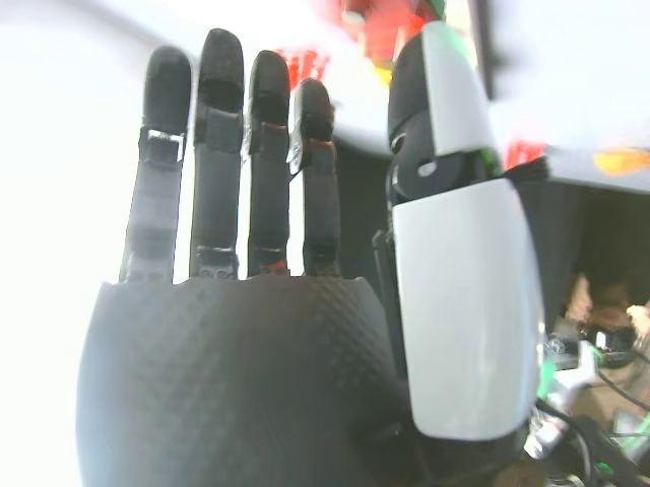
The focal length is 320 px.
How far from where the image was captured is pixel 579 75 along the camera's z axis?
22.2cm

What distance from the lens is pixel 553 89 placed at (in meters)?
0.252

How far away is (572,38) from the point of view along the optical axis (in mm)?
181

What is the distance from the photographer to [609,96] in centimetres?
24.3

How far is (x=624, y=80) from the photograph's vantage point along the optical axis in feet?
0.706

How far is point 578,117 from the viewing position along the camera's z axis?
0.297m

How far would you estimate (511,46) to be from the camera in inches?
7.95
